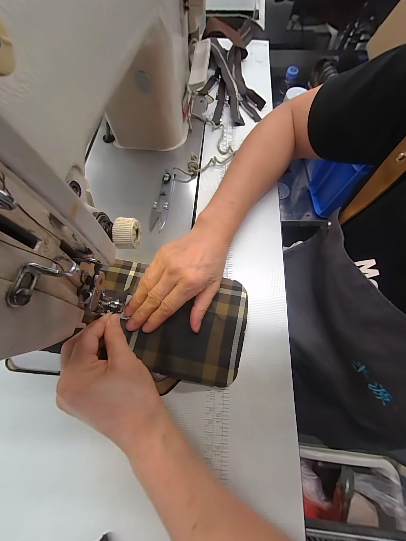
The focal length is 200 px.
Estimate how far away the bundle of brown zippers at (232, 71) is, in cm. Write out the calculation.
Endpoints: (216, 17), (216, 125)
Physical size ≈ 20.6 cm
Size in the image = 125 − 17 = 108 px
Depth = focal length × physical size / size in the image = 200 × 20.6 / 108 = 38.1 cm
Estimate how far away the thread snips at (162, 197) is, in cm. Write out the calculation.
Endpoints: (172, 169), (159, 232)
Physical size ≈ 9.0 cm
Size in the image = √((172 − 159)² + (232 − 169)²) = 64 px
Depth = focal length × physical size / size in the image = 200 × 9.0 / 64 = 28.1 cm
